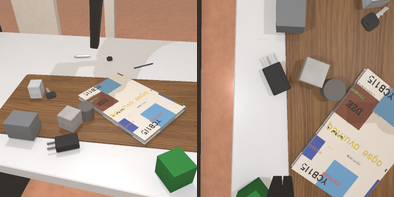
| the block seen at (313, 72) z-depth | 0.30 m. |
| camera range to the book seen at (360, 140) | 0.34 m. |
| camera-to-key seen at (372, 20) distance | 0.34 m. |
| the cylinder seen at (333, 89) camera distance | 0.32 m. |
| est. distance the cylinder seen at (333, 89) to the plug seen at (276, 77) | 0.09 m. |
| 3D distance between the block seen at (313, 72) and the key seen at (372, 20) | 0.13 m. |
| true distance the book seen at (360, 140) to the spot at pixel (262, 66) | 0.20 m. |
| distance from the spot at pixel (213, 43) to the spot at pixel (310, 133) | 0.97 m. |
